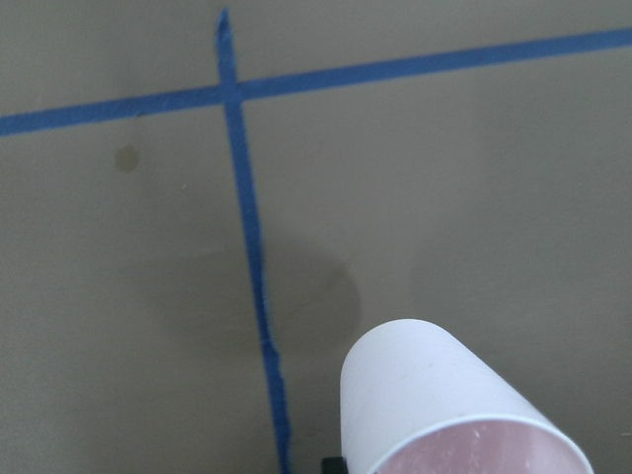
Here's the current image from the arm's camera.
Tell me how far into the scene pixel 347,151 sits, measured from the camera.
Around 25.5 centimetres.

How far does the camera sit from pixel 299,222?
25.8 centimetres or so.

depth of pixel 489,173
It's about 26.3 centimetres away.

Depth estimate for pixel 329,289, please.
That's 26.4 centimetres.

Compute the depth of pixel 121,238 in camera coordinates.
Maybe 25.2 centimetres.

